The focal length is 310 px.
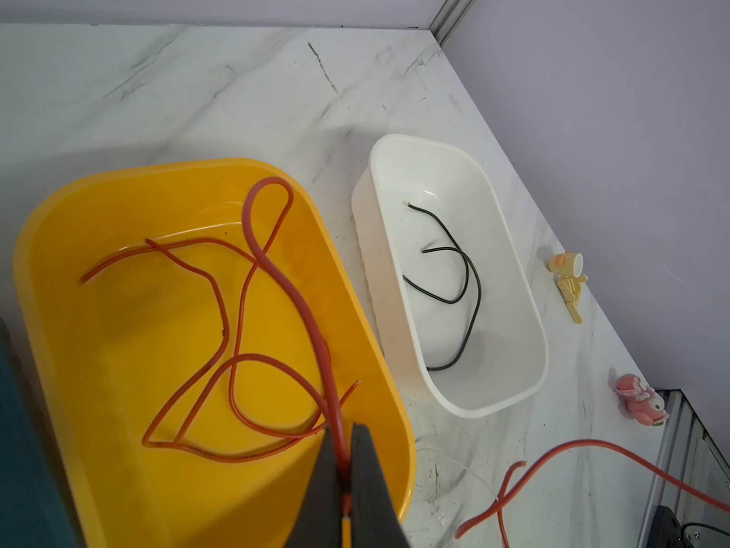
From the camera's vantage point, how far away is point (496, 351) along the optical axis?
341mm

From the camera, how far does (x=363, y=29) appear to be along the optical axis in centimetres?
44.2

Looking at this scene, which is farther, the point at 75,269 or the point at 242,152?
the point at 242,152

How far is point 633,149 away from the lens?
47.3 cm

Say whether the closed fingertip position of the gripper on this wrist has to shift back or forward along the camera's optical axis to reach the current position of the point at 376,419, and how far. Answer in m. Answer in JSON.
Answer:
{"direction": "forward", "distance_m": 0.131}

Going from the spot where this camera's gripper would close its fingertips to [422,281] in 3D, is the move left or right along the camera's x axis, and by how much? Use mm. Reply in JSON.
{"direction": "right", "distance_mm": 68}

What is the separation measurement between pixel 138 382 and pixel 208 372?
0.041 metres

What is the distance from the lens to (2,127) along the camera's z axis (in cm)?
19.7

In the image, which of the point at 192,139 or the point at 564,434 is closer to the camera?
the point at 192,139

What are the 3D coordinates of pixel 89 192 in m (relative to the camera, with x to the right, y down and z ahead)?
(-0.151, -0.042, 0.159)

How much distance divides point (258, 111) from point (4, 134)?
7.42 inches

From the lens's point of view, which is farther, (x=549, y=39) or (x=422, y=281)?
(x=549, y=39)

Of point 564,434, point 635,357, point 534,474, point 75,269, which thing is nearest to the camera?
point 75,269

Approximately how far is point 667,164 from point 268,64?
0.553 m

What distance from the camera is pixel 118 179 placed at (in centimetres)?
16.6

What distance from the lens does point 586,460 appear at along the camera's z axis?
38.4 centimetres

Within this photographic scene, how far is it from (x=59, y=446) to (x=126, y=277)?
0.359 ft

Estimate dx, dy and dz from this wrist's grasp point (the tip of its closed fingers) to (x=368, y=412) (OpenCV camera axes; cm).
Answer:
(0.8, 4.6, 13.7)

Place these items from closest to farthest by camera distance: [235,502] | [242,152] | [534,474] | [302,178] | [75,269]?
[75,269] → [235,502] → [242,152] → [302,178] → [534,474]

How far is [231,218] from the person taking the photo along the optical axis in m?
0.246

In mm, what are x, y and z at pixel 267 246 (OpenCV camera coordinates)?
(-85, -22, 260)

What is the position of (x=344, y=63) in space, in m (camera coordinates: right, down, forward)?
(-0.028, -0.257, 0.397)

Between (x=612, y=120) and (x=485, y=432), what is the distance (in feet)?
1.530

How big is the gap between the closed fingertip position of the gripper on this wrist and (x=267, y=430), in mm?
150

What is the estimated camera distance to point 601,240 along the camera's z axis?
21.47 inches

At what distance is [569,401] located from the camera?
40.3 centimetres

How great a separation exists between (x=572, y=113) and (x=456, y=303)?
385 millimetres
